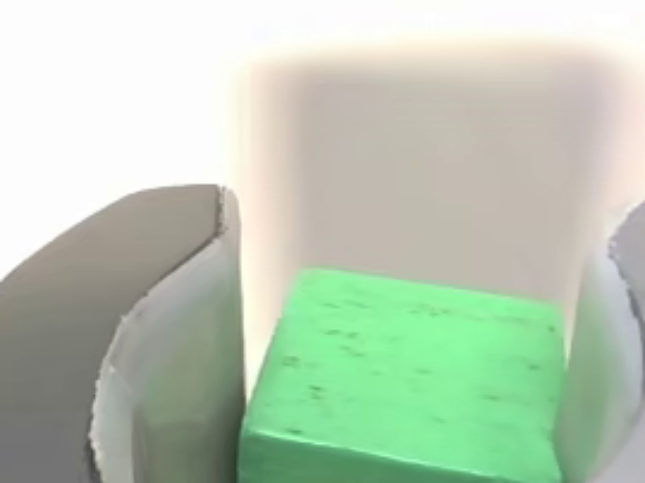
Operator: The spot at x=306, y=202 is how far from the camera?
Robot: 8 inches.
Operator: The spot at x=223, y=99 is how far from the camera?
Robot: 7 inches.
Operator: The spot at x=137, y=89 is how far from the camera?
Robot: 7 inches.
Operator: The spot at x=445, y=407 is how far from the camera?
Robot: 4 inches.
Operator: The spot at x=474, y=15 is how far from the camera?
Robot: 7 inches.
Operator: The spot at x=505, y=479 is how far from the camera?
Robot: 4 inches.
